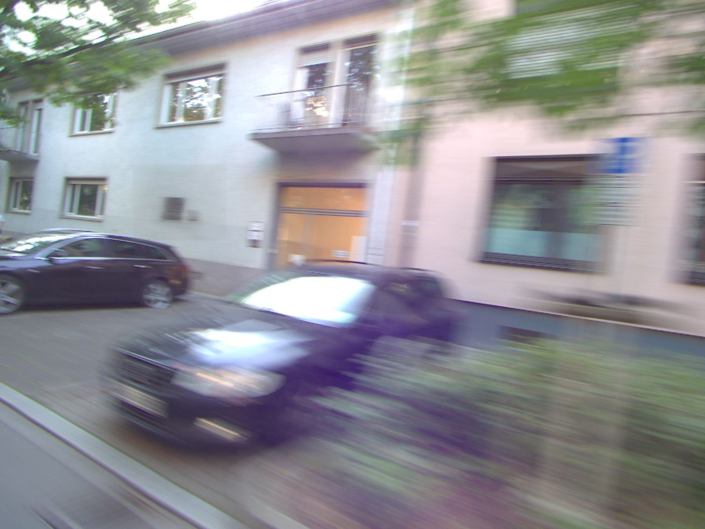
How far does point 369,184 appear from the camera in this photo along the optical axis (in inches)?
388

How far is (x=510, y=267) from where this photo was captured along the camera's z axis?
799 cm

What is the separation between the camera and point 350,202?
48.2 feet

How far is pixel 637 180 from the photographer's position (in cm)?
251

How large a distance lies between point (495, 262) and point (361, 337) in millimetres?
4907

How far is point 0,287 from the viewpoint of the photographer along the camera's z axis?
7.05 m

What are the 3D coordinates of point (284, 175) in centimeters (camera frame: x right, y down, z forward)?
(-173, -217, 1118)

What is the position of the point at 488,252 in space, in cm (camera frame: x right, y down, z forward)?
(269, -22, 858)

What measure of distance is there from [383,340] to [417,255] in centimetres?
491

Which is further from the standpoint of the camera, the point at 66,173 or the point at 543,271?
the point at 66,173

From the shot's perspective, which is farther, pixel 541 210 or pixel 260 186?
pixel 541 210

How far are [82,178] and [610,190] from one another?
692 inches

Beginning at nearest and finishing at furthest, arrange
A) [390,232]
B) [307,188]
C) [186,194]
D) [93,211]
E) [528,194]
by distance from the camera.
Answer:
[528,194] < [390,232] < [307,188] < [186,194] < [93,211]

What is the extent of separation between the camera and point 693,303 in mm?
6545

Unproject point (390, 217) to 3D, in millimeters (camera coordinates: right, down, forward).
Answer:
(822, -977, 9489)

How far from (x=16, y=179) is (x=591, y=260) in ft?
74.5

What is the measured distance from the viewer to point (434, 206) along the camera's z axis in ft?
29.1

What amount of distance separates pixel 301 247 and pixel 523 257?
21.4 ft

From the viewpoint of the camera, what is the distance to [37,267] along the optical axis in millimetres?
7427

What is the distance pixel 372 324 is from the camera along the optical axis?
13.5ft

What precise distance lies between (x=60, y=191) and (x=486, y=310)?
673 inches

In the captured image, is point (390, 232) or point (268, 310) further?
point (390, 232)

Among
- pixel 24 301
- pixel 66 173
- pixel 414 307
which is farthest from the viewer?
pixel 66 173
